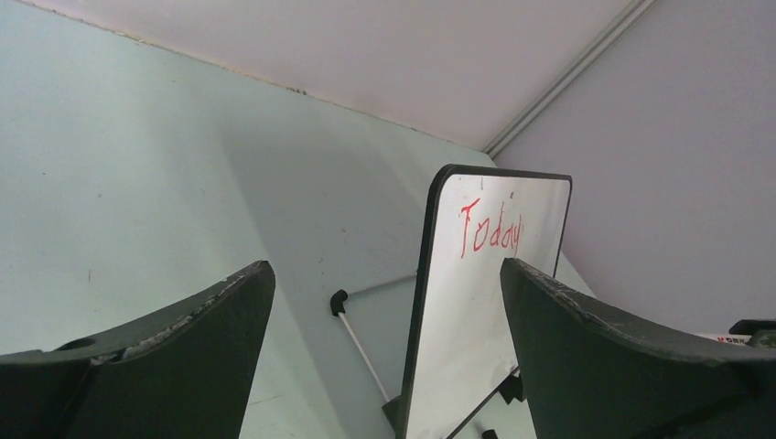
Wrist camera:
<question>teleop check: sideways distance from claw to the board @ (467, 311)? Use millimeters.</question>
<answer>right: 56</answer>
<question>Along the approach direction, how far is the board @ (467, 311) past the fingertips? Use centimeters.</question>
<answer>4.9</answer>
